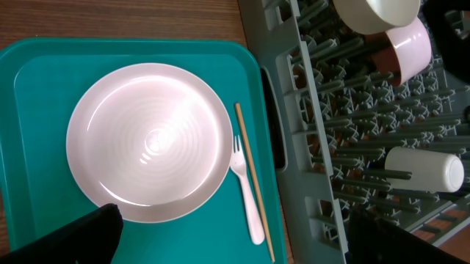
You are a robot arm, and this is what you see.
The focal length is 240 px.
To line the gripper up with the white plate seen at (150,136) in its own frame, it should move 10.3 cm left and 5.9 cm down.
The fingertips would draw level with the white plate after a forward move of 18.8 cm.
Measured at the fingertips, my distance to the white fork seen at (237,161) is 23.5 cm.
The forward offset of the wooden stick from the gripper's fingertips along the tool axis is 25.0 cm.
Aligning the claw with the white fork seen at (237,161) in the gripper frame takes 0.3 cm right and 10.9 cm down.
